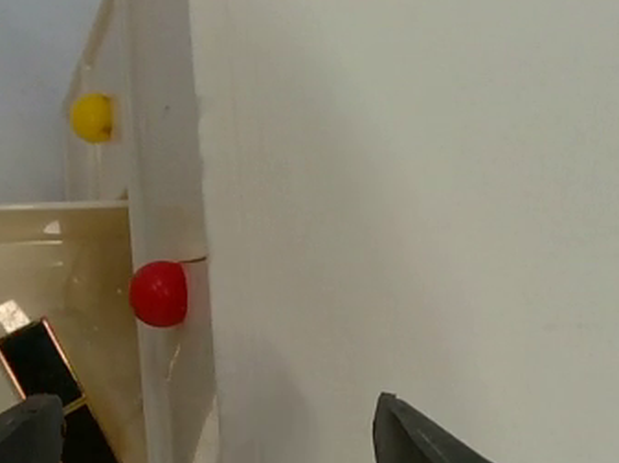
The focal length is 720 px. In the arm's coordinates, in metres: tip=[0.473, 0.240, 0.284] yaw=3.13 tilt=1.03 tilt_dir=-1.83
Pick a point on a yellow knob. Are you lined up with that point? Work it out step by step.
Yellow knob: pixel (92, 120)
Going straight down, the gripper lands at: (84, 404)
Gap right in the picture ≈ -0.005 m
Gap up in the picture ≈ 0.109 m
Picture right, in the arm's axes = (cos(yaw), sin(yaw)) = (cos(3.13), sin(3.13)) = (-1.000, 0.012)
Picture up, in the arm's axes = (-sin(yaw), cos(yaw)) = (-0.012, -1.000)
Move = gap right × picture right + gap up × picture up = -0.005 × (-1.000, 0.012) + 0.109 × (-0.012, -1.000) = (0.004, -0.109) m
Target = tip + move = (0.473, 0.240) + (0.004, -0.109) = (0.477, 0.131) m
Distance to move = √(0.004² + (-0.109)²) = 0.109 m
Lined up (within 0.02 m)? 0.109 ≥ 0.02, so no
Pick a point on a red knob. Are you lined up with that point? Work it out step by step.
Red knob: pixel (158, 294)
Going straight down, the gripper lands at: (84, 404)
Gap right in the picture ≈ 0.002 m
Gap up in the picture ≈ 0.032 m
Picture right, in the arm's axes = (cos(yaw), sin(yaw)) = (cos(3.13), sin(3.13)) = (-1.000, 0.012)
Picture up, in the arm's axes = (-sin(yaw), cos(yaw)) = (-0.012, -1.000)
Move = gap right × picture right + gap up × picture up = 0.002 × (-1.000, 0.012) + 0.032 × (-0.012, -1.000) = (-0.002, -0.032) m
Target = tip + move = (0.473, 0.240) + (-0.002, -0.032) = (0.471, 0.208) m
Distance to move = √((-0.002)² + (-0.032)²) = 0.032 m
Lined up (within 0.02 m)? 0.032 ≥ 0.02, so no
